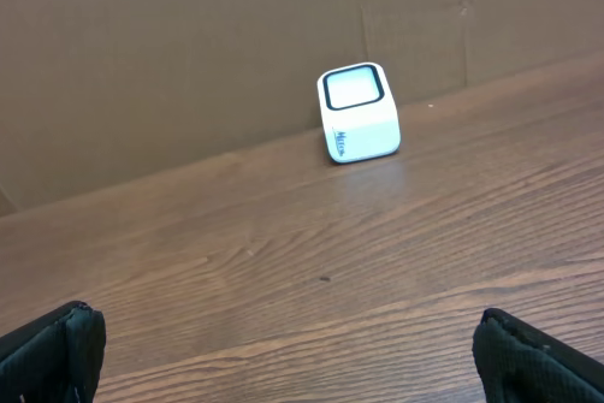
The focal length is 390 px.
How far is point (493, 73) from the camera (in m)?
0.608
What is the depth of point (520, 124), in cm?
47.1
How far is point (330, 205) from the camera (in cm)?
43.2
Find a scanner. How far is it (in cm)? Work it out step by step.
Position in the image: (357, 112)
Opposite edges: (322, 119), (395, 105)
Apparent size = √((395 − 322)² + (119 − 105)²) = 74 px
True size ≈ 8.9 cm
Depth = focal length × true size ÷ apparent size = 390 × 8.9 ÷ 74 = 46.9 cm
